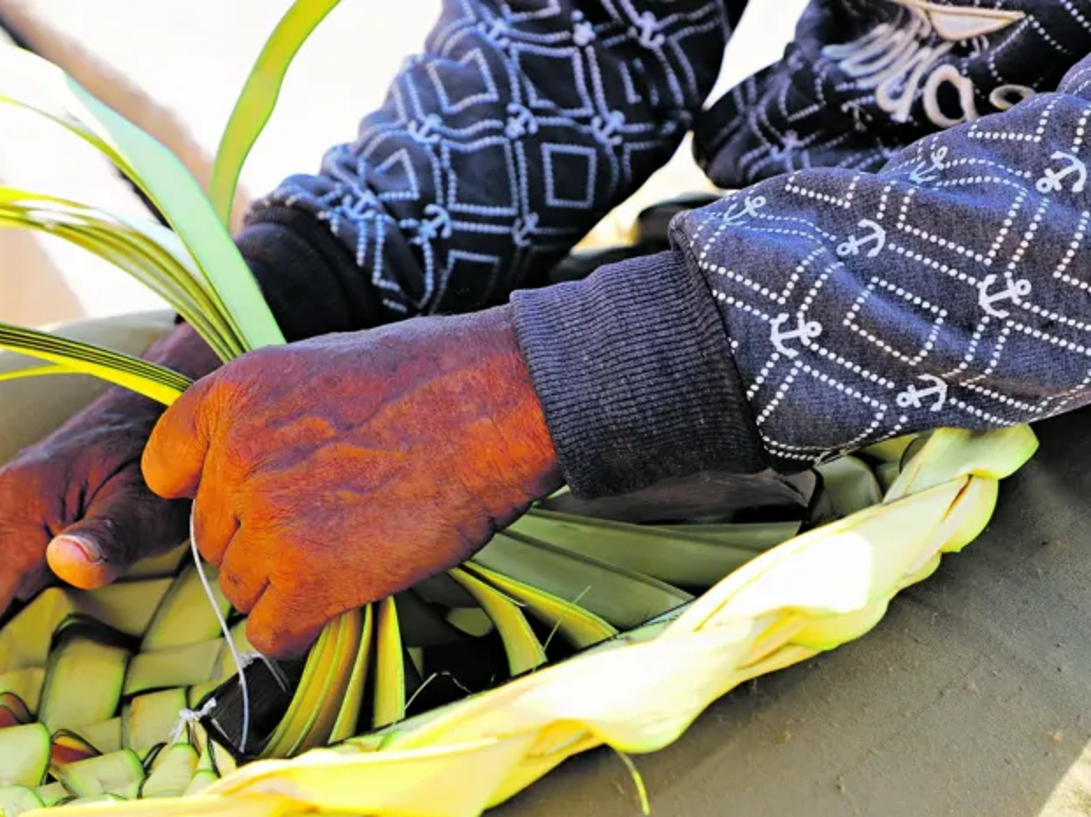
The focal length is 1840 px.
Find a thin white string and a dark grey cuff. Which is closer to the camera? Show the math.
Thin white string: at (225, 635), depth: about 72.3 cm
Dark grey cuff: at (636, 376), depth: about 65.2 cm
Comparison: 65.2 < 72.3
Answer: dark grey cuff
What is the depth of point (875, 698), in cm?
61.8
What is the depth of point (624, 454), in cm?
66.2
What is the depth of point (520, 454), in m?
0.670
